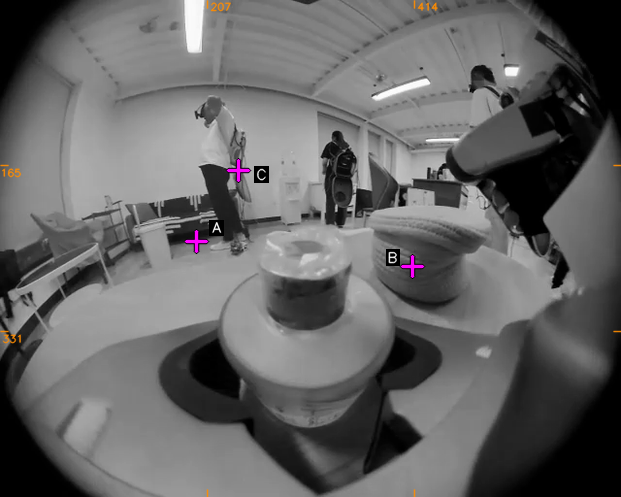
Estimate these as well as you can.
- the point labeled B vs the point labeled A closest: point labeled B
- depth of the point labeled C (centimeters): 145.8
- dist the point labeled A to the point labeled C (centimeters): 118.4
